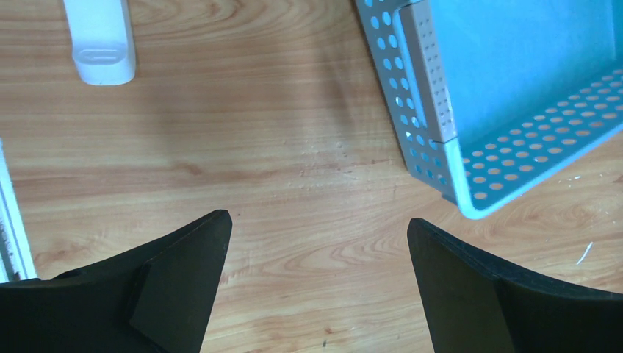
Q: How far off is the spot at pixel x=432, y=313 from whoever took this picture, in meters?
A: Close to 0.114 m.
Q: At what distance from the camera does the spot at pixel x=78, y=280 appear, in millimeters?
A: I'd estimate 65 mm.
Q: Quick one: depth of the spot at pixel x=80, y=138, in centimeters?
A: I'd estimate 21.3 cm.
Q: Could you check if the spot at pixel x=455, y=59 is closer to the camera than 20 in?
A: yes
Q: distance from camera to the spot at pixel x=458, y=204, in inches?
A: I'd say 9.0 in.
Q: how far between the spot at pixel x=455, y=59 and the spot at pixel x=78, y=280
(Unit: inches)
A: 11.6 in or so.
